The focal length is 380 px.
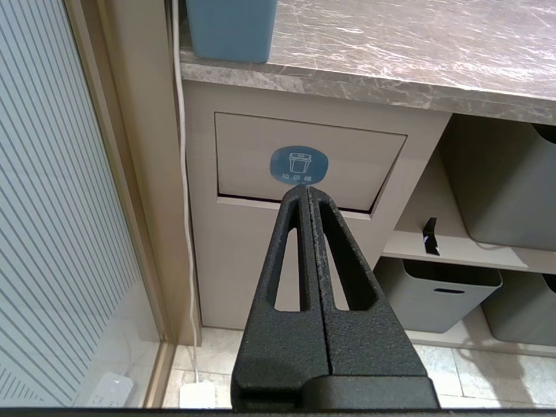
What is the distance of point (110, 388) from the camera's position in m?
0.675

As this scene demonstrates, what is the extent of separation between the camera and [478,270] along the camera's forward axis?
1.076 meters

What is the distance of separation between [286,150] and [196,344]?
0.686 m

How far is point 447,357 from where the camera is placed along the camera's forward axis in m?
1.201

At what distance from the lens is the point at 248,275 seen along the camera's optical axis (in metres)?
0.948

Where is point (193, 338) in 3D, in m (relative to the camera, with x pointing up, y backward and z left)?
(-0.387, -1.113, 0.252)

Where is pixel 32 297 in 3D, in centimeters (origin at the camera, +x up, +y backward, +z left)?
(-9.6, -39.7, 26.3)

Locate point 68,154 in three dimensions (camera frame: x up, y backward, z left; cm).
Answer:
(6.1, -42.8, 24.1)

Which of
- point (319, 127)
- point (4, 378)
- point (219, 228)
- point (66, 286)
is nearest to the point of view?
point (4, 378)

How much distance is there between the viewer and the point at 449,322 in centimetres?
113.9

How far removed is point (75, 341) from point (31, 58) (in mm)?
363

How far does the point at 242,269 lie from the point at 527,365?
3.306 ft

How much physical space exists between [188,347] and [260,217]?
58.8 centimetres

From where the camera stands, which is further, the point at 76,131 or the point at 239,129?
the point at 239,129

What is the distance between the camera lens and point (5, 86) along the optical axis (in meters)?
0.316

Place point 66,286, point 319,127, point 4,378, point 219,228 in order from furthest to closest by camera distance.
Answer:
point 219,228 → point 319,127 → point 66,286 → point 4,378

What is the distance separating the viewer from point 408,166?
25.93 inches

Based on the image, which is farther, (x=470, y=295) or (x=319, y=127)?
(x=470, y=295)

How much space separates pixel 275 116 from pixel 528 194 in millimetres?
558

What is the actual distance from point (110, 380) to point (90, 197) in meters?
0.372

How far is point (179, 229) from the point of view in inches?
29.49

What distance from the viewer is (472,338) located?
47.96 inches

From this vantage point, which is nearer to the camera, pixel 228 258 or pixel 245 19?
pixel 245 19
